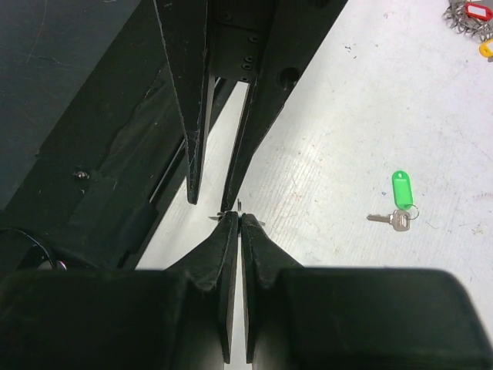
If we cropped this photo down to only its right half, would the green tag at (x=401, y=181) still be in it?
yes

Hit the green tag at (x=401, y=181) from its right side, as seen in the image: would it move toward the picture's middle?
yes

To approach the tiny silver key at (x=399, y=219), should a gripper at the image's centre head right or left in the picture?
right

